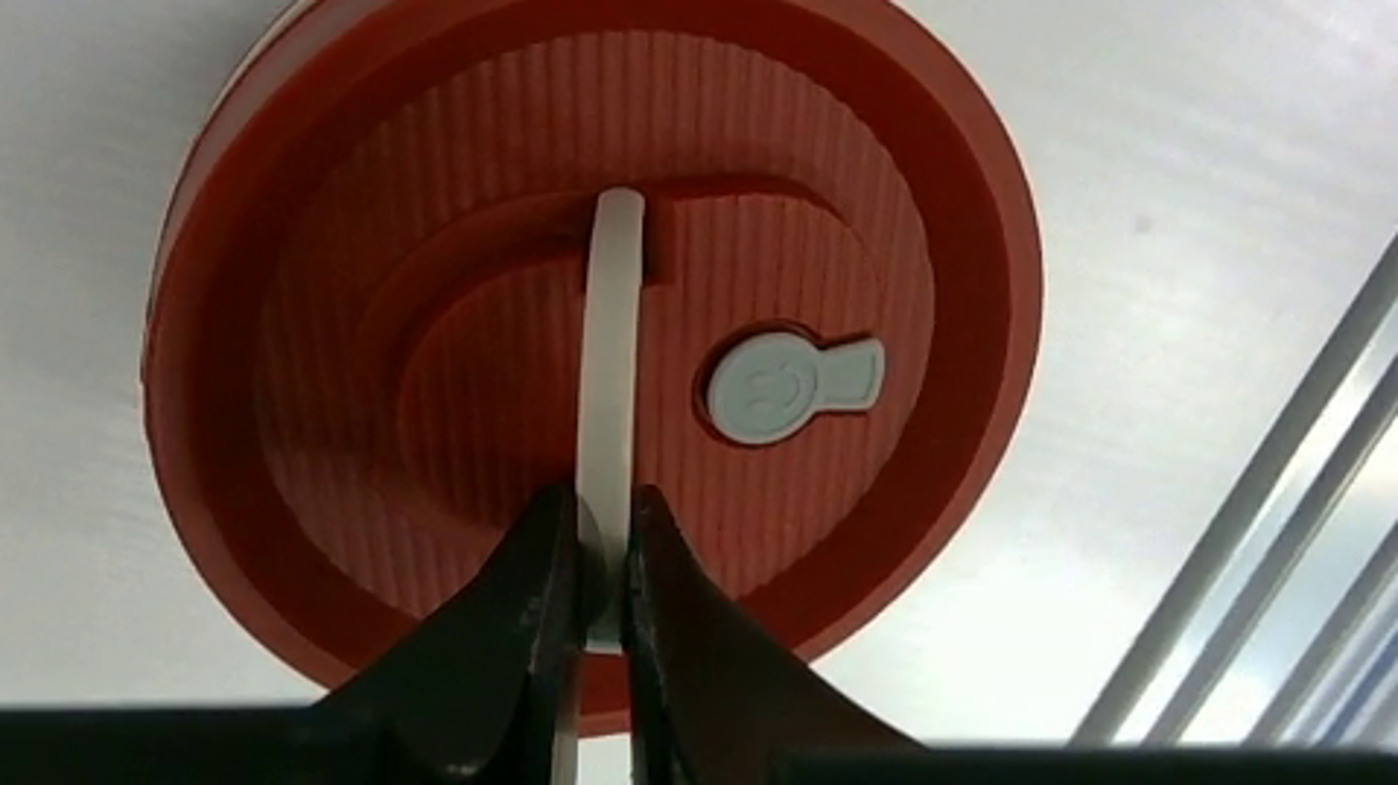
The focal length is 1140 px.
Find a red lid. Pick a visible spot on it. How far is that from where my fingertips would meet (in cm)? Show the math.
Where the fingertips would meet: at (597, 516), depth ≈ 14.9 cm
Red lid: at (363, 325), depth ≈ 13.2 cm
Ahead = object depth − fingertip depth = 13.2 − 14.9 = -1.7 cm
Right of the fingertips ≈ -2.7 cm
Down from the fingertips ≈ -2.4 cm
Distance = √(ahead² + right² + down²) = √((-1.7)² + (-2.7)² + (-2.4)²) = 4.0 cm
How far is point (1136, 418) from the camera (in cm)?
23.9
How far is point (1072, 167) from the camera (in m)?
0.211
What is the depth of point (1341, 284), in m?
0.234
